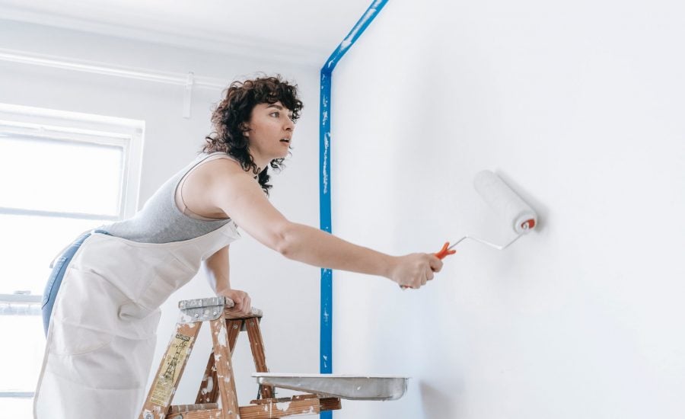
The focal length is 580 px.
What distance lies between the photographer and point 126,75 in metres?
2.11

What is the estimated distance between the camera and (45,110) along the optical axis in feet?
6.77

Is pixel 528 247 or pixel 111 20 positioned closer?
pixel 528 247

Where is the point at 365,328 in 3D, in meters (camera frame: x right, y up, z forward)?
(0.07, -0.37, 1.82)

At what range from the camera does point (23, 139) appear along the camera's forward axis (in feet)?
6.93

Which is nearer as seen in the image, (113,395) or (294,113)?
(113,395)

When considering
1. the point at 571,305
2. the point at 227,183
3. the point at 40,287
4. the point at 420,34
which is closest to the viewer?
the point at 571,305

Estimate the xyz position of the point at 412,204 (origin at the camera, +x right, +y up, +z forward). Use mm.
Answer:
(190, 13, 1579)

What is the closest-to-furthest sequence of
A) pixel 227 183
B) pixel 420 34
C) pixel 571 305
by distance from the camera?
pixel 571 305
pixel 227 183
pixel 420 34

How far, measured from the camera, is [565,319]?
100 centimetres

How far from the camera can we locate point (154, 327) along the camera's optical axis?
5.01 feet

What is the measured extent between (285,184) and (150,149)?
0.51m

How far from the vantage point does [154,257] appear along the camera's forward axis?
1396 millimetres

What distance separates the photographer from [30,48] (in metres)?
2.07

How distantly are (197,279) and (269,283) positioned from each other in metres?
0.26

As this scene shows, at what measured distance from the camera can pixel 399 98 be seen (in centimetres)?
171

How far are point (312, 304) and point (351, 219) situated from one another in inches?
14.7

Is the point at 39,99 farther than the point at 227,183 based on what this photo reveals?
Yes

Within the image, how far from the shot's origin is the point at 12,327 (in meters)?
1.95

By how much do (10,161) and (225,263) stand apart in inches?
38.6

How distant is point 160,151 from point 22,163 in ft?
1.60

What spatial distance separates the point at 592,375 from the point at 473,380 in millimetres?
338

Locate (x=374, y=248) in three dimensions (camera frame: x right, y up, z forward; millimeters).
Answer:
(99, -120, 1797)
